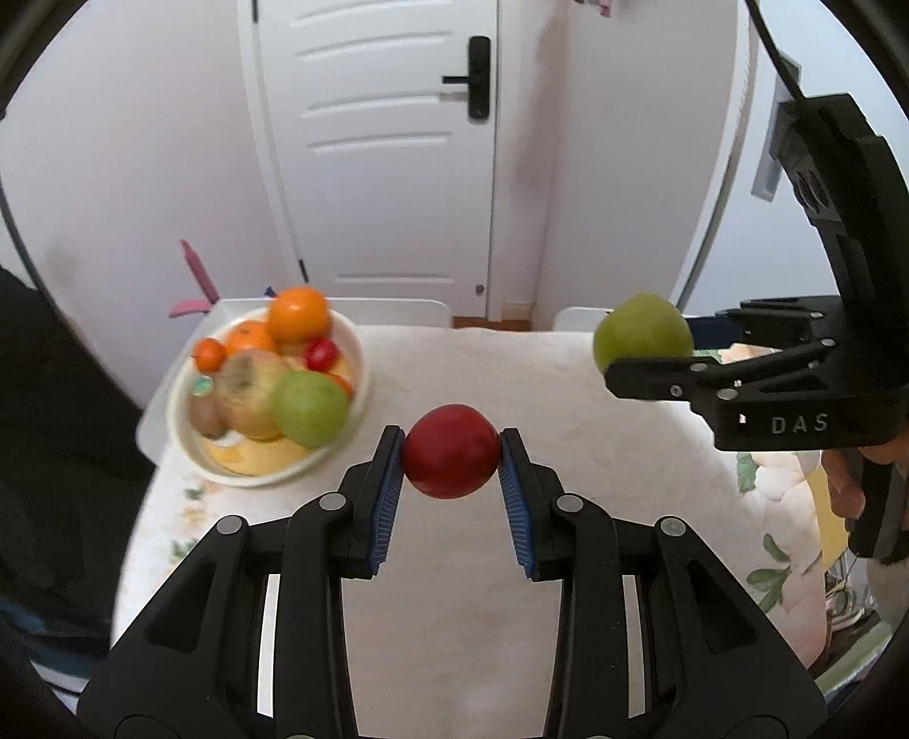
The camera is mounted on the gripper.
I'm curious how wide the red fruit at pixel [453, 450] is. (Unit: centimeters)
3.2 cm.
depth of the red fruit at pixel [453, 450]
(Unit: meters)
0.104 m.
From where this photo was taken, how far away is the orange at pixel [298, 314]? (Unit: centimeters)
28.0 cm.
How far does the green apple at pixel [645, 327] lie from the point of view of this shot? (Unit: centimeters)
15.5 cm.
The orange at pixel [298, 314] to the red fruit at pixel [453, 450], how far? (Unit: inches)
9.0 in.
